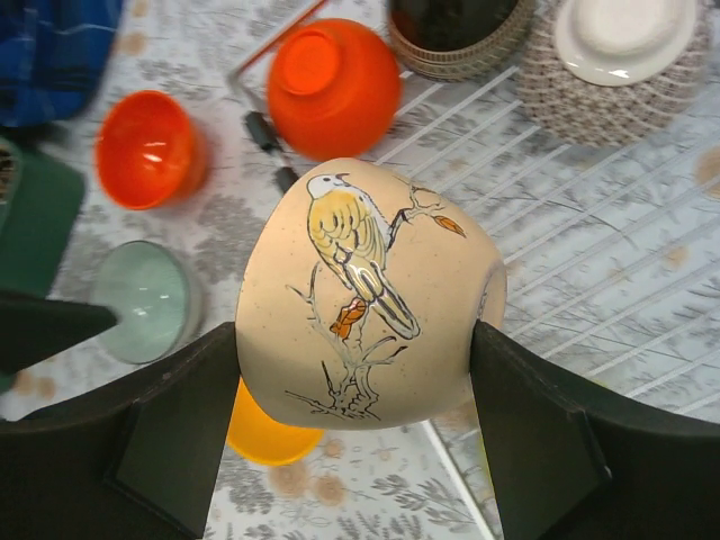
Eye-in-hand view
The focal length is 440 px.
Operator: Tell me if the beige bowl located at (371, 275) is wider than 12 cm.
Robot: no
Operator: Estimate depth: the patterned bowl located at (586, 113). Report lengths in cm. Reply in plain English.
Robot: 27.4 cm from the camera.
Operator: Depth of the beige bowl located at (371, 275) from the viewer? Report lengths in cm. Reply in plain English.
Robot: Around 13.4 cm.
